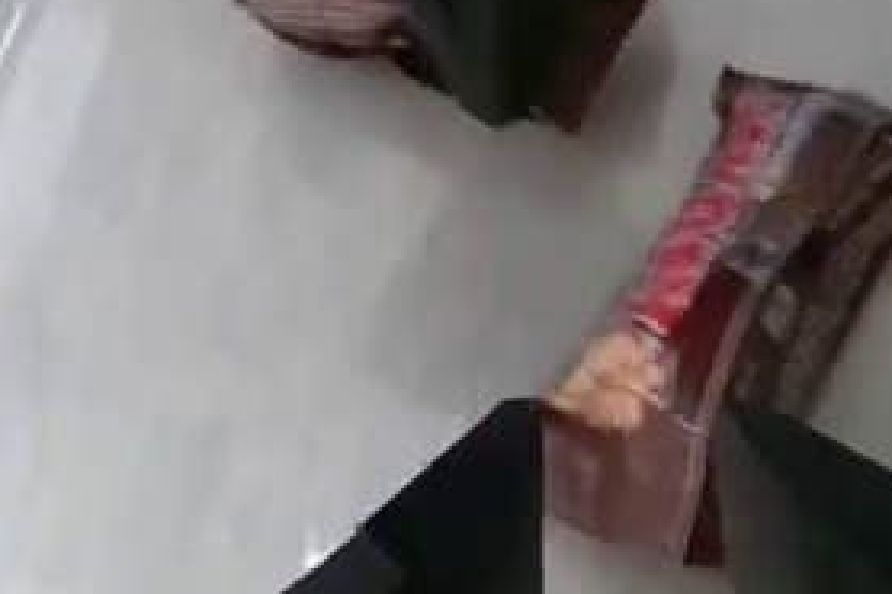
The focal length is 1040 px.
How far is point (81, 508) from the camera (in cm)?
19.4
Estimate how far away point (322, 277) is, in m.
0.213
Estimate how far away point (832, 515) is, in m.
0.077
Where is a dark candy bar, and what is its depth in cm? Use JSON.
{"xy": [739, 290], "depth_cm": 15.2}
